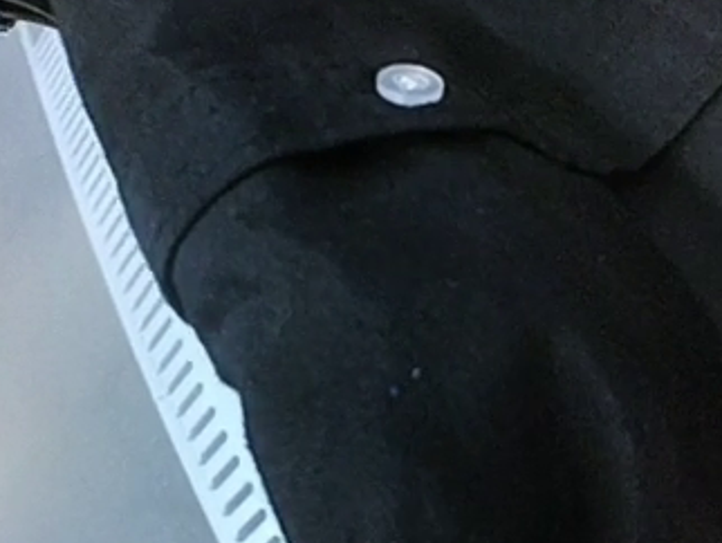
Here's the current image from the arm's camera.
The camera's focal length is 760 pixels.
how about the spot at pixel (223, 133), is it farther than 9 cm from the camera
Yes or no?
yes
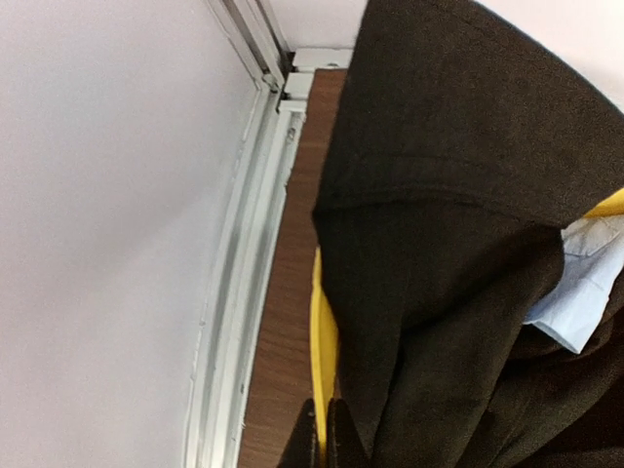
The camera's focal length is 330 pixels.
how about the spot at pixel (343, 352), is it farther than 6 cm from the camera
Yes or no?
yes
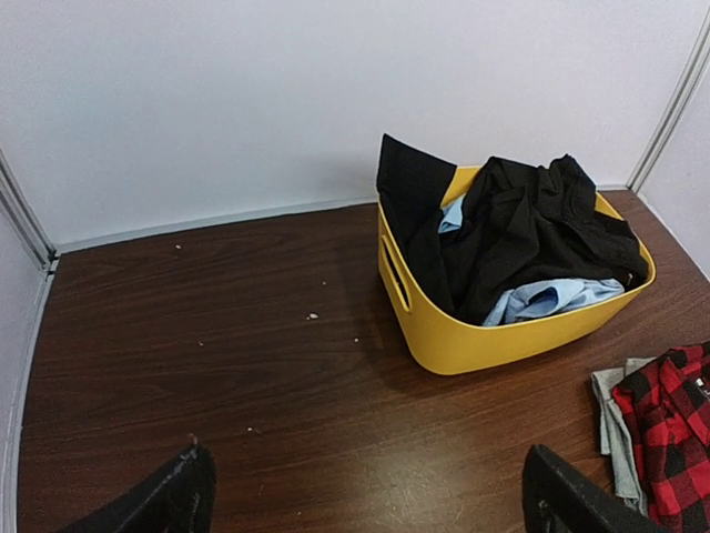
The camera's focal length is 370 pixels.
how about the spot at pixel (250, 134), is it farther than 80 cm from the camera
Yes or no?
no
